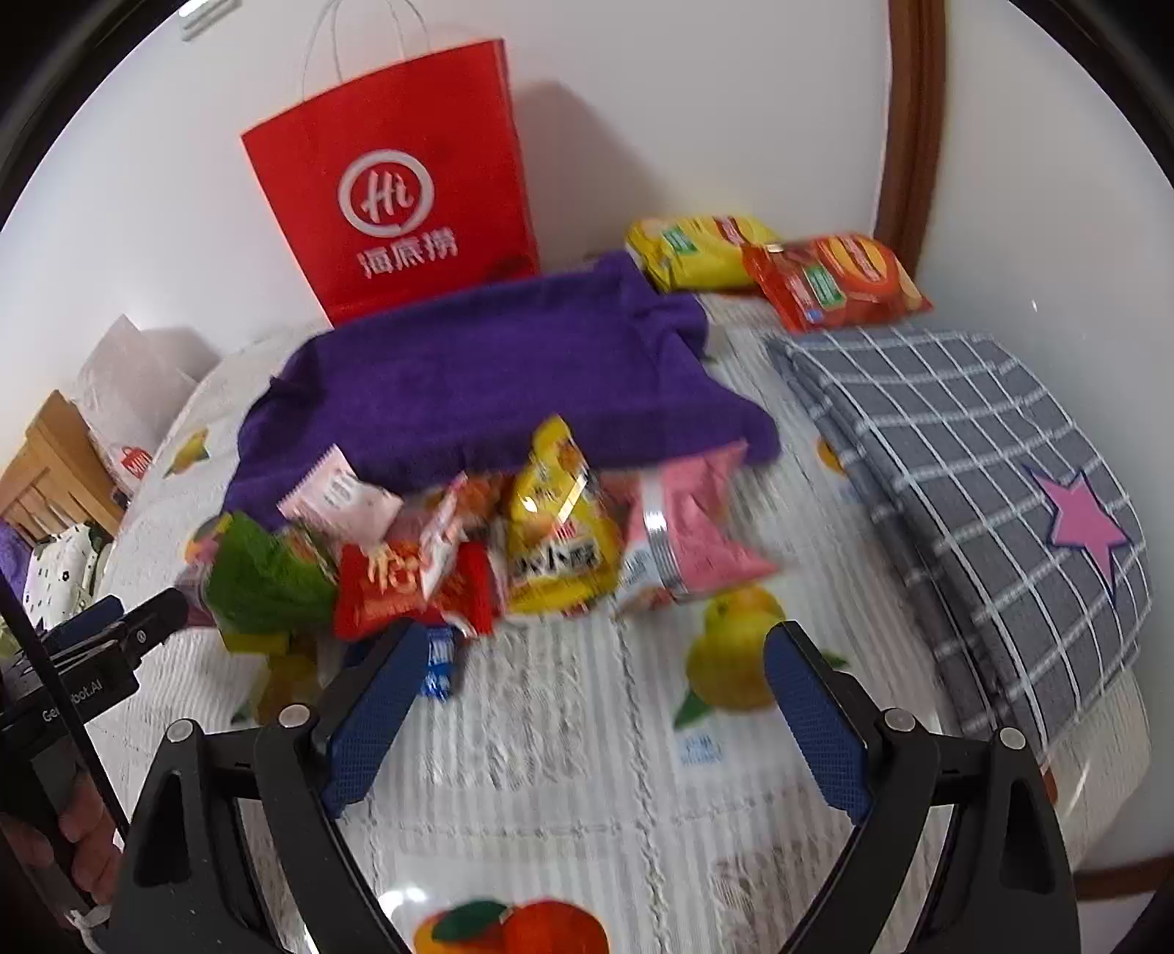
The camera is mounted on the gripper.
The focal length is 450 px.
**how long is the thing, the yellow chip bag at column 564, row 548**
about 3.3 inches

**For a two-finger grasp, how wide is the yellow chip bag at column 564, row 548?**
about 1.7 inches

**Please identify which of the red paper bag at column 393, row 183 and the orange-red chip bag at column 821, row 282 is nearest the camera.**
the red paper bag

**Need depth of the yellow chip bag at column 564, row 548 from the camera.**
about 7.5 inches

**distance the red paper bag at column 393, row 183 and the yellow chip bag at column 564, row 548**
about 13.1 inches

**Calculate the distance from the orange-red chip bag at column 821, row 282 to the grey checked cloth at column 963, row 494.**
about 9.0 inches

